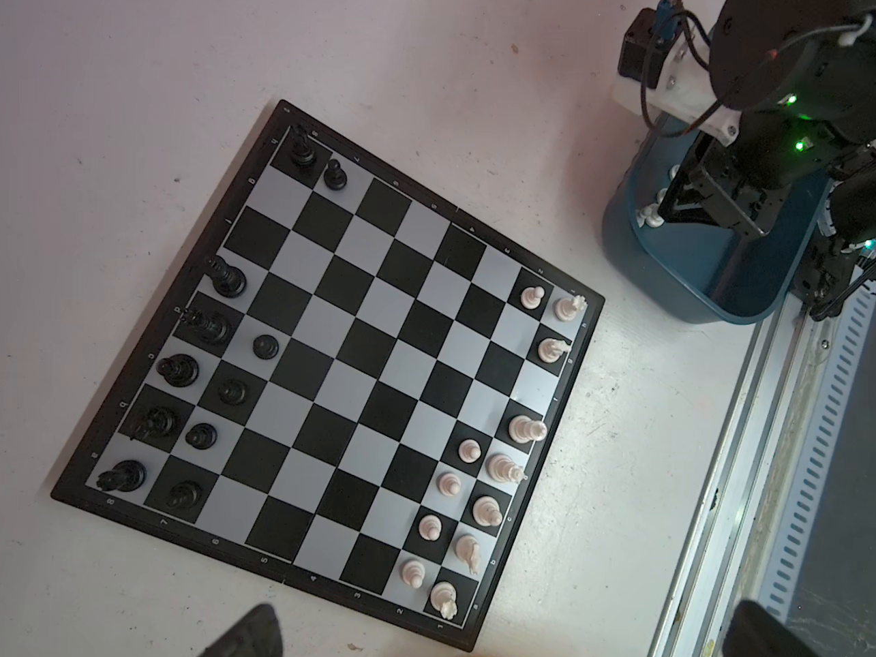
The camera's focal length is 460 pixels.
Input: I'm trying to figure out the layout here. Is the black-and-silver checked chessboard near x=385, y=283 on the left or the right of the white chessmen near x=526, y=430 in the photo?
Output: Left
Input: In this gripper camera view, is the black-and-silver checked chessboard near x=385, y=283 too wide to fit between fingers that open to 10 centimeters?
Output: Yes
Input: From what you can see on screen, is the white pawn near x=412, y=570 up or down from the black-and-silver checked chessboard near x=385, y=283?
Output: Down
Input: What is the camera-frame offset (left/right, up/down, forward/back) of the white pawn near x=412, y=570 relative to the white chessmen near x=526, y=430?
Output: 8.0 centimeters left / 9.0 centimeters down / 0.9 centimeters back
